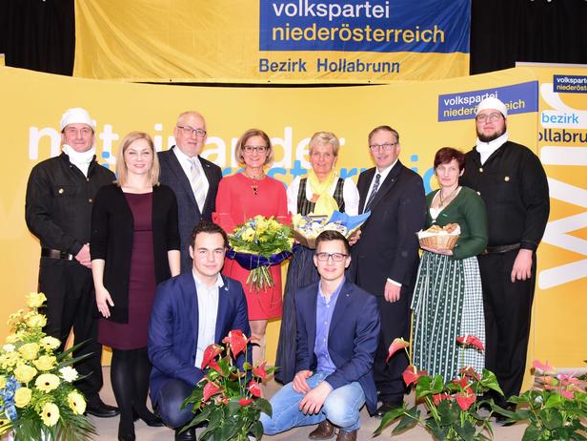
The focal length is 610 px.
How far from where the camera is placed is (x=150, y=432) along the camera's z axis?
3.45 m

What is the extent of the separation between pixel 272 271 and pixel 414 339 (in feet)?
3.27

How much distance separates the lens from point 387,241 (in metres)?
3.79

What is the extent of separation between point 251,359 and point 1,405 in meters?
1.59

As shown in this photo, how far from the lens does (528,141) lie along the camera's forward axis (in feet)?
14.5

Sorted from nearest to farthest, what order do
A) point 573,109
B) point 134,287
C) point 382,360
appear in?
1. point 134,287
2. point 382,360
3. point 573,109

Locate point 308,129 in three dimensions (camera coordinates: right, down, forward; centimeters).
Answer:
(13, -77, 514)

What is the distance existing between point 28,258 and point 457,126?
355cm

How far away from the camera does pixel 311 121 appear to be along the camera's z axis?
5136 mm

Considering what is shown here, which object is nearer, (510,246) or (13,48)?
(510,246)

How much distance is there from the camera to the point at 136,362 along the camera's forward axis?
3.31 metres

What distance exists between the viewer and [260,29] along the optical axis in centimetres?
552

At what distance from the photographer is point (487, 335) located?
3.91 m

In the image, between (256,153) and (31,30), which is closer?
(256,153)

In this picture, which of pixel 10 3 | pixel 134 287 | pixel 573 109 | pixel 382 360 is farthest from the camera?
pixel 10 3

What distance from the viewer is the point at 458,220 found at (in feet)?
11.9

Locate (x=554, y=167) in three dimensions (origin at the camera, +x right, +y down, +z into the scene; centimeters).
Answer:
(204, -41, 475)

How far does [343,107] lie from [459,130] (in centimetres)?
98

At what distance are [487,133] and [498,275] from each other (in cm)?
91

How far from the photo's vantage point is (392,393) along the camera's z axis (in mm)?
3857

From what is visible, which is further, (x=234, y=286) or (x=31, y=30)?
(x=31, y=30)

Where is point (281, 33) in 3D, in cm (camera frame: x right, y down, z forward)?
(-11, -169, 552)

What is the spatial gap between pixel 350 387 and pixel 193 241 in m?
1.09
